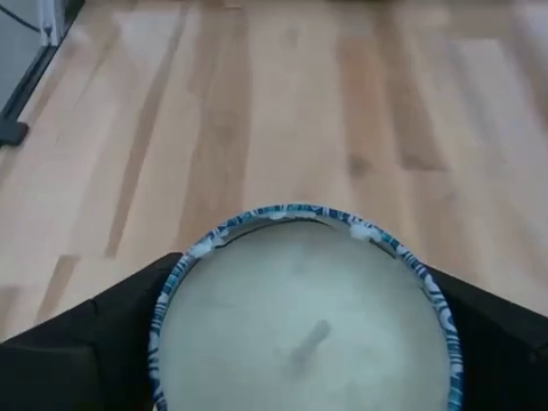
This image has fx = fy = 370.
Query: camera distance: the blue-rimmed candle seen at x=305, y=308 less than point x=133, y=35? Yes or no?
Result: yes
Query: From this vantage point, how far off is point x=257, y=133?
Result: approx. 33.8 cm
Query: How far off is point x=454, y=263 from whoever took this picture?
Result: approx. 26.7 cm
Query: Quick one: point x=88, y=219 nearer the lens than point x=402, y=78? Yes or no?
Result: yes
